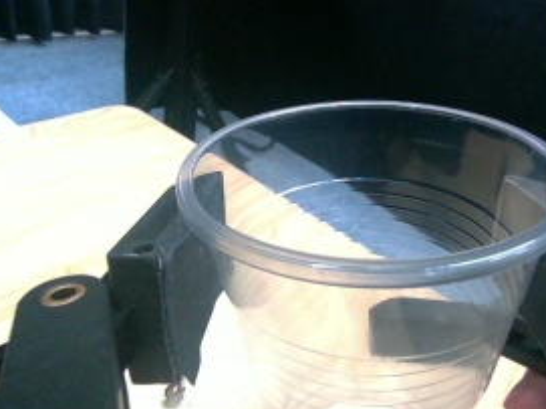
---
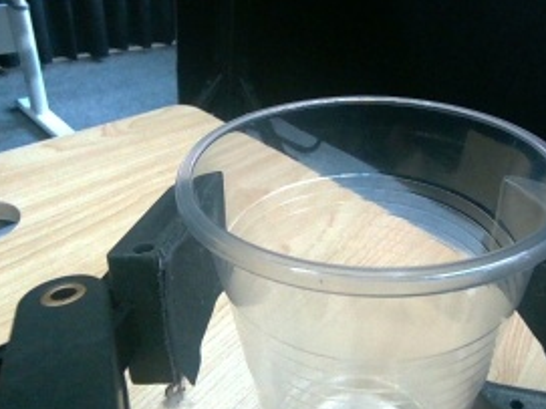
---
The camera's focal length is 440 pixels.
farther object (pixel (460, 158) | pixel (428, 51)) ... pixel (428, 51)
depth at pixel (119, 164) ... 0.411 m
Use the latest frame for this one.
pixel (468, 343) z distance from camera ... 0.070 m
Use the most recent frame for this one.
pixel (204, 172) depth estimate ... 0.090 m
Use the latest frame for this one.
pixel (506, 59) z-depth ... 0.952 m
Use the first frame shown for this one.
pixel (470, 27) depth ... 0.946 m
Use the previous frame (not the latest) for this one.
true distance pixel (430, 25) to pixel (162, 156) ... 0.837 m
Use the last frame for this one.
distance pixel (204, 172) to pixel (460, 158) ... 0.064 m
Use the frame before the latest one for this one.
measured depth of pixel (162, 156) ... 0.439 m
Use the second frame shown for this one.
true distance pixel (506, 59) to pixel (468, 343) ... 1.081 m
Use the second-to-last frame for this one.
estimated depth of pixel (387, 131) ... 0.122 m
